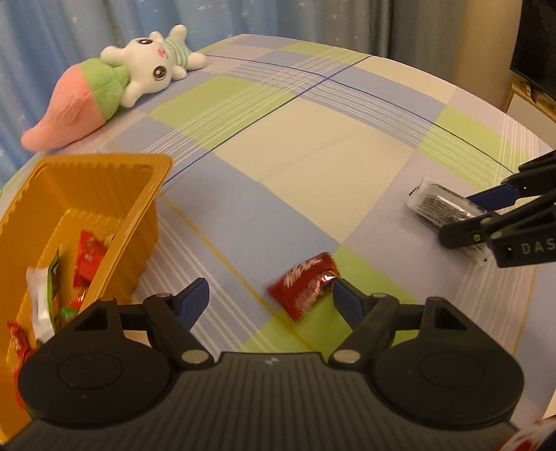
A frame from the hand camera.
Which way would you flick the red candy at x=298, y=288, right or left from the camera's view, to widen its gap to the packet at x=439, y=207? left
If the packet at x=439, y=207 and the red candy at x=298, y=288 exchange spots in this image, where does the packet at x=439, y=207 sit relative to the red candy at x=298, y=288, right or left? left
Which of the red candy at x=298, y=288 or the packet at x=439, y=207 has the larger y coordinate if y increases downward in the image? the red candy
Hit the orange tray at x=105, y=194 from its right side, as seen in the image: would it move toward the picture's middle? no
